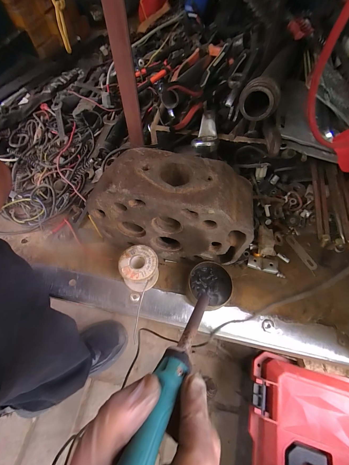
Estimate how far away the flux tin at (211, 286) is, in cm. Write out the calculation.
Edges: (209, 261), (209, 310)
True size ≈ 7.4 cm
Apparent size = 310 − 261 = 49 px
Focal length ≈ 200 px
Distance = focal length × true size / apparent size = 200 × 7.4 / 49 = 30.2 cm
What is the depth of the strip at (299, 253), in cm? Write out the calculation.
Edges: (287, 235), (315, 270)
True size ≈ 7.5 cm
Apparent size = √((315 − 287)² + (270 − 235)²) = 45 px
Distance = focal length × true size / apparent size = 200 × 7.5 / 45 = 33.3 cm
